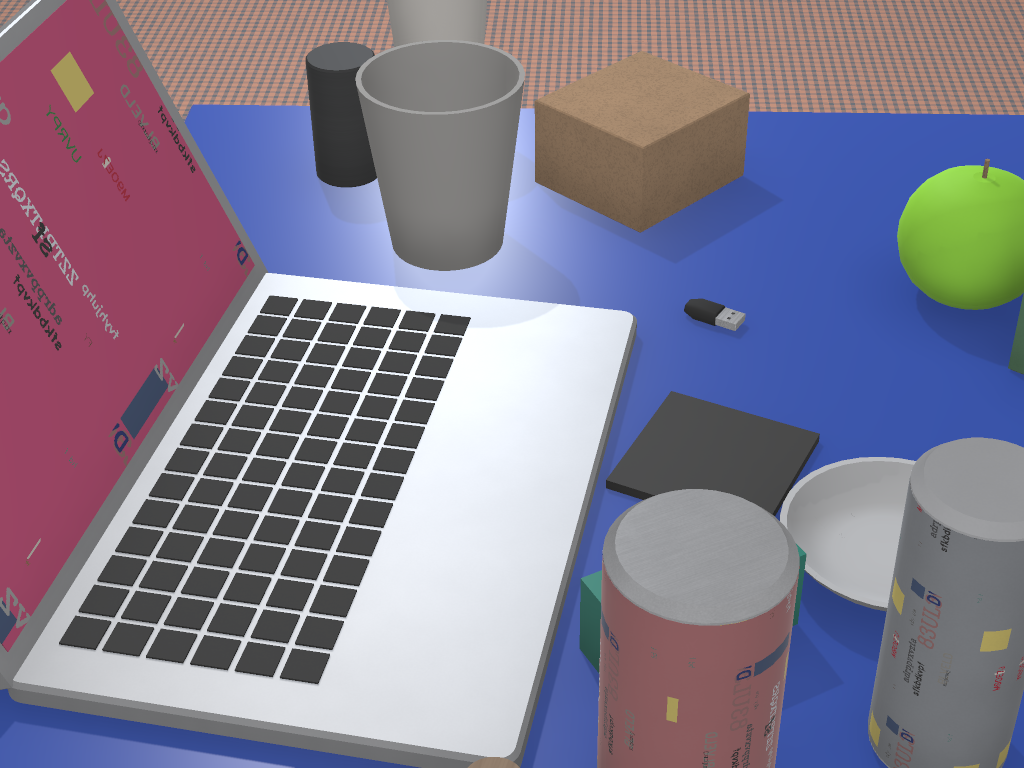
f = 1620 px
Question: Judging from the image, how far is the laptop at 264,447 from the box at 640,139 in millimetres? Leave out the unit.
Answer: 294

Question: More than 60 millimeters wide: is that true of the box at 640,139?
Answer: Yes.

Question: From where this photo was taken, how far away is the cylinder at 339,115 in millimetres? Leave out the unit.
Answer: 956

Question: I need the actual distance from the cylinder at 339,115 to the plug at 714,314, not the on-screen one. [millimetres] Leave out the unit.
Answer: 262

